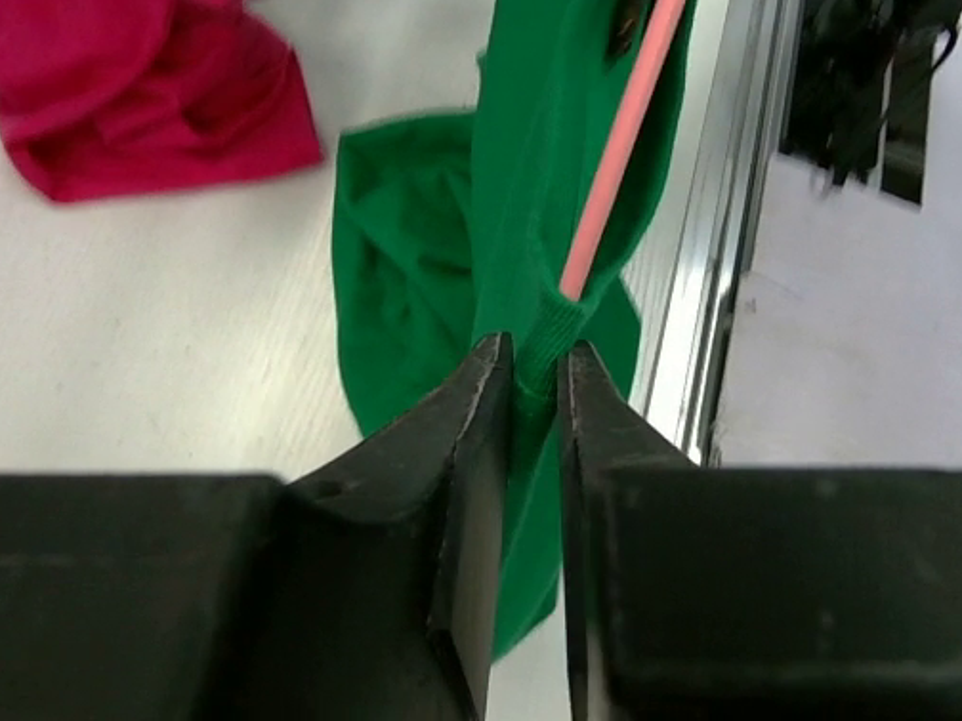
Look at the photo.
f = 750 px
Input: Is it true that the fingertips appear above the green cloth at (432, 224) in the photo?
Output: nope
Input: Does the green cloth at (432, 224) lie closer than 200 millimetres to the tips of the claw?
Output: nope
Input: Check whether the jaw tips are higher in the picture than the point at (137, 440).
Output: yep
